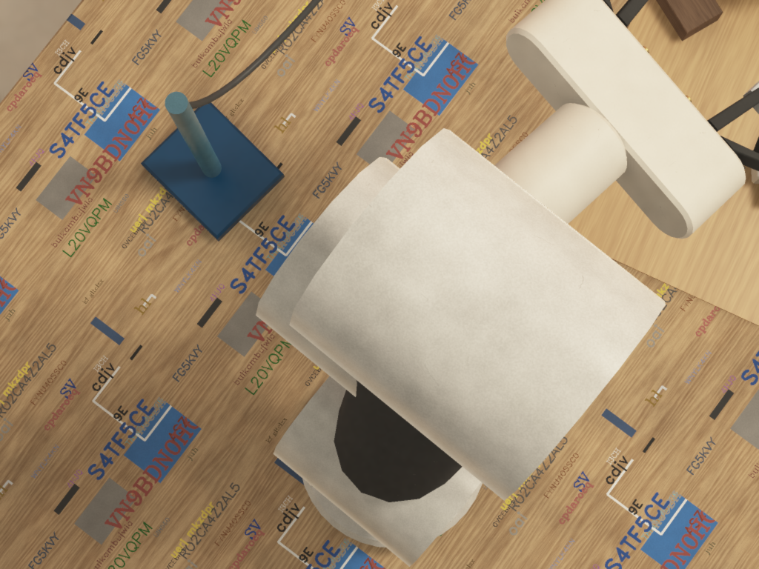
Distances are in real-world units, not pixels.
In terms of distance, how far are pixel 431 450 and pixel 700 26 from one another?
56.9cm

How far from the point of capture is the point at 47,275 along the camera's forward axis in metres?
1.225

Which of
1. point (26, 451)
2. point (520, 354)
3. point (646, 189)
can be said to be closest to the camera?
point (520, 354)

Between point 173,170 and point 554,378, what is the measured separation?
0.658m

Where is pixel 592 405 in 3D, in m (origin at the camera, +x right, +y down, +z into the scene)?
(0.155, 0.088, 1.210)

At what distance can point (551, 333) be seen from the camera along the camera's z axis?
612mm

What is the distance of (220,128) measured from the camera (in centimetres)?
122.3

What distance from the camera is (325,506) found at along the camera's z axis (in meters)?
1.167

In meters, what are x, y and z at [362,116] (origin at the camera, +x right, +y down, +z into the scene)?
(-0.012, -0.125, 1.239)

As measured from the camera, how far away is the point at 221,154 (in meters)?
1.221

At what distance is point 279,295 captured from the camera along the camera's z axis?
78.9 centimetres

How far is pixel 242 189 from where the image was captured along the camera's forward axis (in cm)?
121.7

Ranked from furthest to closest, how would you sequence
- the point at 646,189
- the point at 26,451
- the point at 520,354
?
the point at 26,451
the point at 646,189
the point at 520,354

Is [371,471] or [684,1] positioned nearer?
[371,471]

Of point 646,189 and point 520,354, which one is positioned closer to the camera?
point 520,354

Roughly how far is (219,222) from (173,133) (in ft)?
0.245

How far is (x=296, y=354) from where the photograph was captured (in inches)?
47.89

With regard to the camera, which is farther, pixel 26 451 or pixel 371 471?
pixel 26 451

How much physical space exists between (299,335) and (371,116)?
467 millimetres

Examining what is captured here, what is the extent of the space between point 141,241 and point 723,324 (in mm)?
433

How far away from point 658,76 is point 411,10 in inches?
16.44

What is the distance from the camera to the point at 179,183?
47.96 inches

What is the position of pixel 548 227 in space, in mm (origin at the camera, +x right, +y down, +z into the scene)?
(65, -22, 636)
